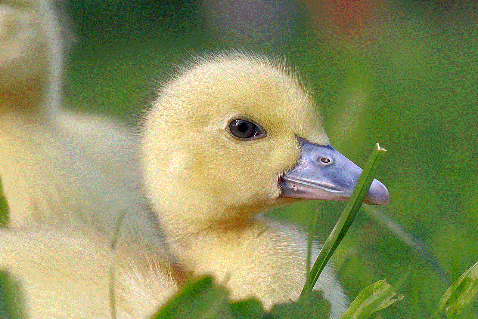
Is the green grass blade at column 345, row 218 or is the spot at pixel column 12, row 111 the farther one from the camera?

the spot at pixel column 12, row 111

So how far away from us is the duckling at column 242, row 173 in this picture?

approximately 18.9 cm

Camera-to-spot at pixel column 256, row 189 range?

approximately 18.9 cm

